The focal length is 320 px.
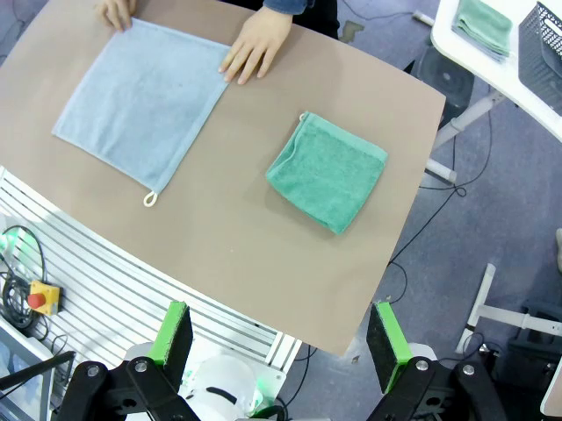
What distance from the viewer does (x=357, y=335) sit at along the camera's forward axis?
1.452m

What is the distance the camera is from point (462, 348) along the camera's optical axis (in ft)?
4.541

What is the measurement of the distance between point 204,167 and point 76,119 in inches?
13.50

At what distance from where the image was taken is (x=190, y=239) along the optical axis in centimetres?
56.7

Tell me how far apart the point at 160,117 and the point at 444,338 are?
5.264 ft

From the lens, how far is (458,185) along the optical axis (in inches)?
59.67

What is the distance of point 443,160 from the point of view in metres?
1.532

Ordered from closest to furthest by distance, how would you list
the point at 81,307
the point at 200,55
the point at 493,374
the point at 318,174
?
1. the point at 318,174
2. the point at 200,55
3. the point at 81,307
4. the point at 493,374

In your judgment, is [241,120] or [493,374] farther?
[493,374]

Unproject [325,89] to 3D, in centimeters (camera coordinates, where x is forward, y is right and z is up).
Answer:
(60.8, 8.9, 25.8)

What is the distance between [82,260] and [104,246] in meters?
0.079

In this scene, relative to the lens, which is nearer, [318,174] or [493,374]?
[318,174]

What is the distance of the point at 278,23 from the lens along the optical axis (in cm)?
55.0

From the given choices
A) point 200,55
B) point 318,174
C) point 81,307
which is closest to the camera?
point 318,174

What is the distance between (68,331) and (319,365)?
1.132 m

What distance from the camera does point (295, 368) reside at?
141.1 centimetres

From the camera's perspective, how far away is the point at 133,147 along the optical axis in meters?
0.585

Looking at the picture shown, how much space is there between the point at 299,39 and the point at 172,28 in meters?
0.300

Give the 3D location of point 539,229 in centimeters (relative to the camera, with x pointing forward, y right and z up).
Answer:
(150.2, 159.7, -7.9)

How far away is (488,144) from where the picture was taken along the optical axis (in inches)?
60.98

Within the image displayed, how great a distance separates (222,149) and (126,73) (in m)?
0.309

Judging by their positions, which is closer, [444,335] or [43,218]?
[43,218]

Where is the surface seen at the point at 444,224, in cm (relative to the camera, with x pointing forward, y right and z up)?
(148.9, 83.8, -4.3)
